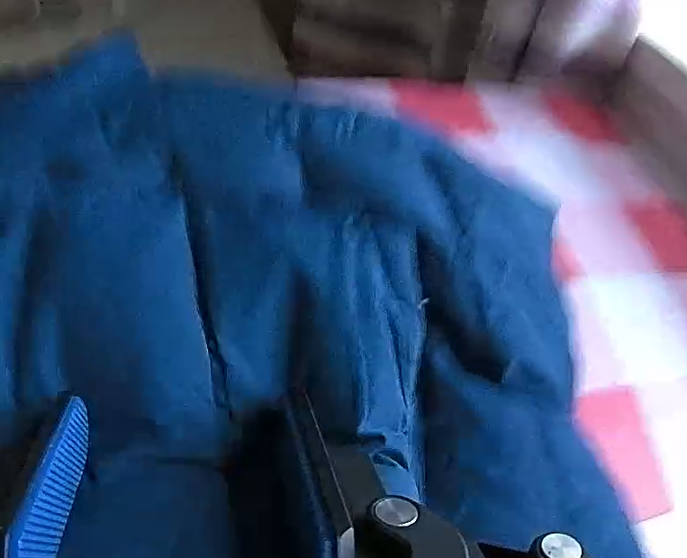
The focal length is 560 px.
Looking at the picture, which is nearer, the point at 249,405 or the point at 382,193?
the point at 249,405

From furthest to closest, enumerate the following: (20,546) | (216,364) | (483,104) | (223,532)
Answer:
1. (483,104)
2. (216,364)
3. (223,532)
4. (20,546)

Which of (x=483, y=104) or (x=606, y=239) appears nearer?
(x=606, y=239)

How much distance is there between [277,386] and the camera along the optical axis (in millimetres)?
133

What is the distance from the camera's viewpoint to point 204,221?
0.170 m

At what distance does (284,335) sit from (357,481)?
60 mm

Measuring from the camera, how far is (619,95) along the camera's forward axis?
0.372 meters

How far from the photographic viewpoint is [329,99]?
0.266 meters

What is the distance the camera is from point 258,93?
0.846 ft

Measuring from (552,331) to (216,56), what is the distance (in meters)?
0.618

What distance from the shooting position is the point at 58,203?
0.171 metres

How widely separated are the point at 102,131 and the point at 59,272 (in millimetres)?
101

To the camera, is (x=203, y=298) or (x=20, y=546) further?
(x=203, y=298)

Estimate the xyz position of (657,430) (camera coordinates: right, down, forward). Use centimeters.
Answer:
(12.9, 5.8, 19.1)

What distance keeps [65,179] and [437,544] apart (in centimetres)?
17.8

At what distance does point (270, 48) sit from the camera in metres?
0.698

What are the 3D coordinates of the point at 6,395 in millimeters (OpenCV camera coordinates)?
(-83, 31, 119)

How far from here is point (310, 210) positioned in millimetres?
182

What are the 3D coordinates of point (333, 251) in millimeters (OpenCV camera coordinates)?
(-3, -8, 163)

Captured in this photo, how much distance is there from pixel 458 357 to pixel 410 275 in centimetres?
2.9

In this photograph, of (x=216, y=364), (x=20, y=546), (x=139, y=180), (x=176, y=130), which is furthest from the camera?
(x=176, y=130)

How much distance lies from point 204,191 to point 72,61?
0.142 meters

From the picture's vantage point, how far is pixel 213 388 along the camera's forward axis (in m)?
0.130
